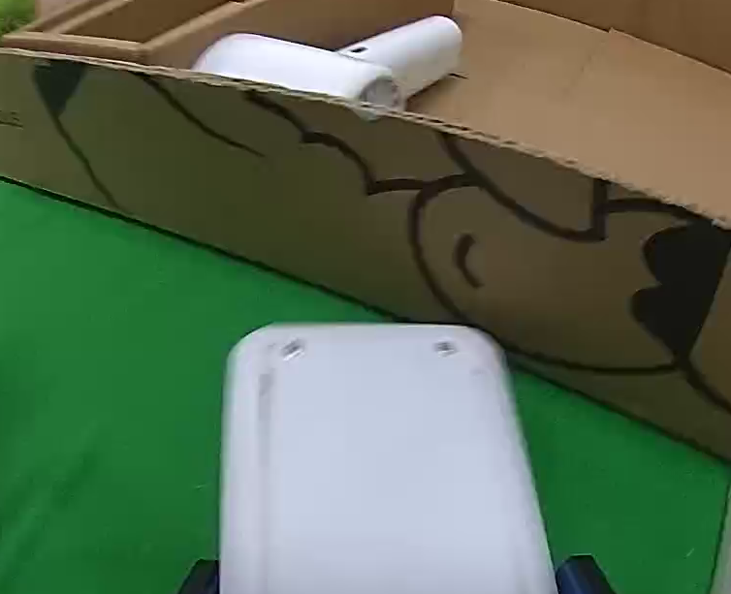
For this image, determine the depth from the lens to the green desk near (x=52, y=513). 124 millimeters
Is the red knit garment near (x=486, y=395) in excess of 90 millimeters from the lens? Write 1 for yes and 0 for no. I don't see any red knit garment in this image.
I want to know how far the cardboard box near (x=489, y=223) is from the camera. 134 millimeters
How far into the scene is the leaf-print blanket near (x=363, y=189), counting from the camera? This image doesn't seem to have a leaf-print blanket in it.
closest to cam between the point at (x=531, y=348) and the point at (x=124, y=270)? The point at (x=531, y=348)
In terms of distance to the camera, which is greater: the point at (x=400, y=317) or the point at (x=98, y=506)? The point at (x=400, y=317)
